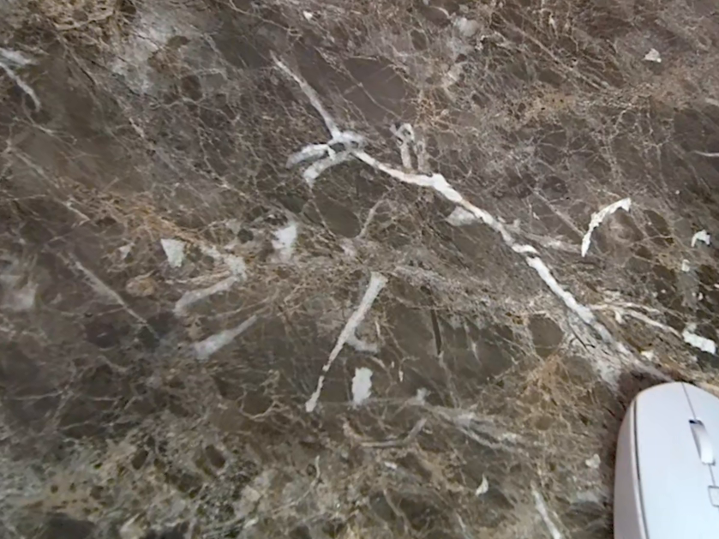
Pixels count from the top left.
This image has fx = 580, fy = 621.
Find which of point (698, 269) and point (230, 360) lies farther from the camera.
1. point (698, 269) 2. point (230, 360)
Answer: 1. point (698, 269)
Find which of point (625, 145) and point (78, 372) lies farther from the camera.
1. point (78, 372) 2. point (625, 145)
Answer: 2. point (625, 145)
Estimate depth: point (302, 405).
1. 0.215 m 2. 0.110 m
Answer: 1. 0.215 m
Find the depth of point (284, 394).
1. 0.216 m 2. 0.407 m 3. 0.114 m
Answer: 1. 0.216 m
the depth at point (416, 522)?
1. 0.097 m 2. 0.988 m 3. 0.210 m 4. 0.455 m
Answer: 3. 0.210 m
